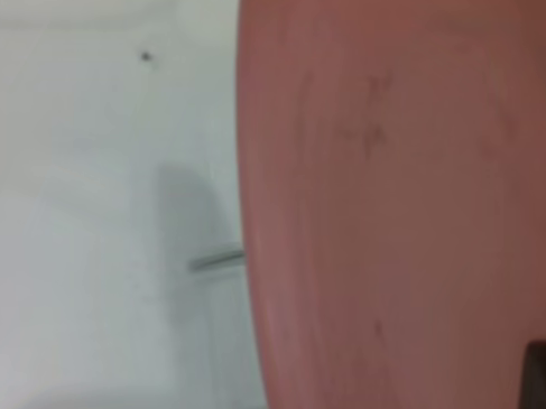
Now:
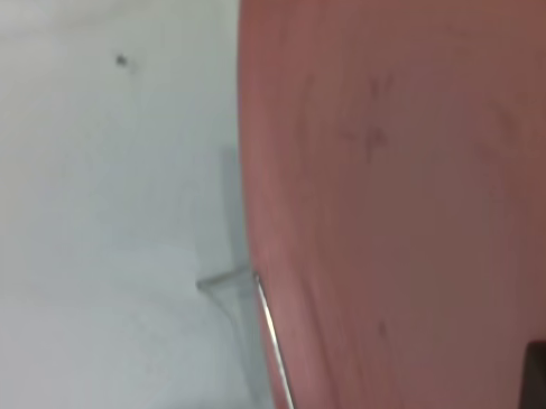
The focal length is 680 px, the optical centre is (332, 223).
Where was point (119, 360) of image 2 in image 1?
[112, 320]
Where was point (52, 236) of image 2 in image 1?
[64, 207]
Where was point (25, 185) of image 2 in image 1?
[45, 159]
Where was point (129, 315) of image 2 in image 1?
[125, 283]
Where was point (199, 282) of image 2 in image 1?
[186, 262]
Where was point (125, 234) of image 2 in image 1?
[127, 213]
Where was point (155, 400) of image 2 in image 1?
[139, 358]
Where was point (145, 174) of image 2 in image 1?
[150, 163]
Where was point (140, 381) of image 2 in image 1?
[129, 341]
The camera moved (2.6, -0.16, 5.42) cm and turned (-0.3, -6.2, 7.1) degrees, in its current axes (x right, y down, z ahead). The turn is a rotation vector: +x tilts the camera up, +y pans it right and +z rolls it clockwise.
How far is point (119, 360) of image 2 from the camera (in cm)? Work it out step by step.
In image 1: (112, 320)
Lens distortion: small
Corrected for the turn = (112, 320) rotated by (0.3, 6.2, -7.1) degrees = (204, 335)
Shift in x = 204 − 119 = 85 px
Pixels from centre = 204 − 332 = -128 px
Depth = (focal length × move right − pixels from centre × move ahead) / shift = (680 × 2.6 − (-128) × 5.42) / 85 = (1768 − (-693.76)) / 85 = 2461.76 / 85 = 29.0 cm
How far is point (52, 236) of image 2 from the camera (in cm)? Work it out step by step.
In image 1: (64, 207)
Lens distortion: small
Corrected for the turn = (64, 207) rotated by (0.3, 6.2, -7.1) degrees = (146, 232)
Shift in x = 146 − 52 = 94 px
Pixels from centre = 146 − 332 = -186 px
Depth = (focal length × move right − pixels from centre × move ahead) / shift = (680 × 2.6 − (-186) × 5.42) / 94 = (1768 − (-1008.12)) / 94 = 2776.12 / 94 = 29.5 cm
